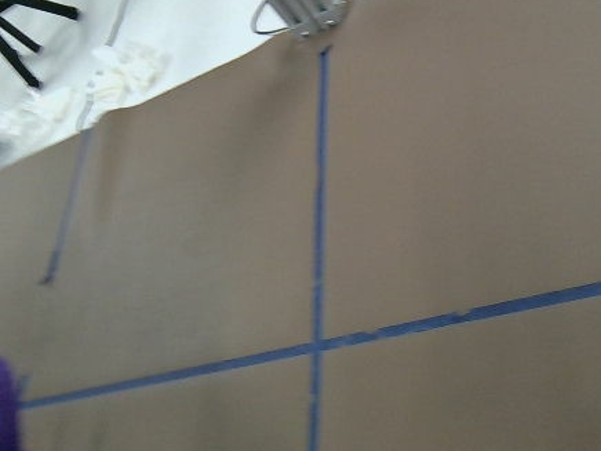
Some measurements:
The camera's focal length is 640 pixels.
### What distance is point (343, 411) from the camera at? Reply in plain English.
Somewhere near 505 mm.

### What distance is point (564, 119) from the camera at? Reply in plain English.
Somewhere near 506 mm.

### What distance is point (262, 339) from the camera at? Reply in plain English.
Somewhere near 589 mm.

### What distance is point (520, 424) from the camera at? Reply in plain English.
Somewhere near 423 mm.

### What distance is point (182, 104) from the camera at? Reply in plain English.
Somewhere near 837 mm.

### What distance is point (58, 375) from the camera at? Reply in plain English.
Somewhere near 735 mm.

